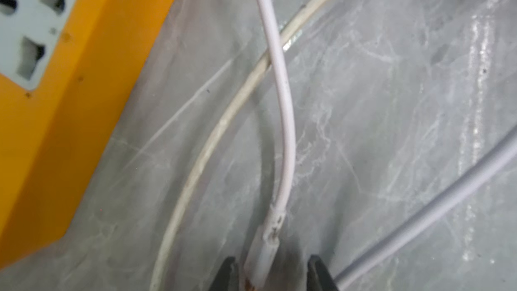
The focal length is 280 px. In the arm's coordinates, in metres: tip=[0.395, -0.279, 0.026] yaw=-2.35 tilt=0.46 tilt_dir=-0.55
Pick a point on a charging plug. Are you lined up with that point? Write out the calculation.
Charging plug: at (262, 257)
Where the gripper would land: (276, 264)
Offset right in the picture ≈ -0.004 m
Offset up in the picture ≈ 0.003 m
Picture right, in the arm's axes = (cos(yaw), sin(yaw)) = (cos(-2.35), sin(-2.35)) = (-0.703, -0.711)
Picture up, in the arm's axes = (-sin(yaw), cos(yaw)) = (0.711, -0.703)
Move = offset right * picture right + offset up * picture up = -0.004 * (-0.703, -0.711) + 0.003 * (0.711, -0.703) = (0.005, 0.001) m
New position = tip + move = (0.395, -0.279) + (0.005, 0.001) = (0.400, -0.278) m
Distance to move = sqrt(0.005^2 + 0.001^2) = 0.005 m
Lined up (within 0.02 m)? 0.005 < 0.02, so yes
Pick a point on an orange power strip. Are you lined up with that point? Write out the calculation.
Orange power strip: at (13, 135)
Where the gripper would land: (276, 264)
Offset right in the picture ≈ -0.072 m
Offset up in the picture ≈ 0.046 m
Picture right, in the arm's axes = (cos(yaw), sin(yaw)) = (cos(-2.35), sin(-2.35)) = (-0.703, -0.711)
Picture up, in the arm's axes = (-sin(yaw), cos(yaw)) = (0.711, -0.703)
Move = offset right * picture right + offset up * picture up = -0.072 * (-0.703, -0.711) + 0.046 * (0.711, -0.703) = (0.083, 0.019) m
New position = tip + move = (0.395, -0.279) + (0.083, 0.019) = (0.478, -0.260) m
Distance to move = sqrt(0.083^2 + 0.019^2) = 0.085 m
Lined up (within 0.02 m)? 0.085 >= 0.02, so no
